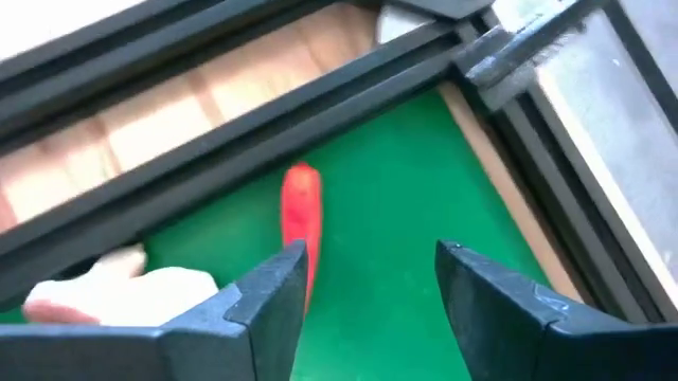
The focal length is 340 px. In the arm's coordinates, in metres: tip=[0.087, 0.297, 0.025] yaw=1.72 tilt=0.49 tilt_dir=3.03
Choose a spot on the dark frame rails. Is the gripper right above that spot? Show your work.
Dark frame rails: at (317, 95)
Going straight down, the gripper lands at: (356, 250)
Gap right in the picture ≈ -0.018 m
Gap up in the picture ≈ 0.057 m
Picture right, in the arm's axes = (cos(yaw), sin(yaw)) = (cos(1.72), sin(1.72)) = (-0.149, 0.989)
Picture up, in the arm's axes = (-sin(yaw), cos(yaw)) = (-0.989, -0.149)
Move = gap right × picture right + gap up × picture up = -0.018 × (-0.149, 0.989) + 0.057 × (-0.989, -0.149) = (-0.054, -0.026) m
Target = tip + move = (0.087, 0.297) + (-0.054, -0.026) = (0.033, 0.271) m
Length of the move = √((-0.054)² + (-0.026)²) = 0.060 m
Lined up (within 0.02 m)? 0.060 ≥ 0.02, so no
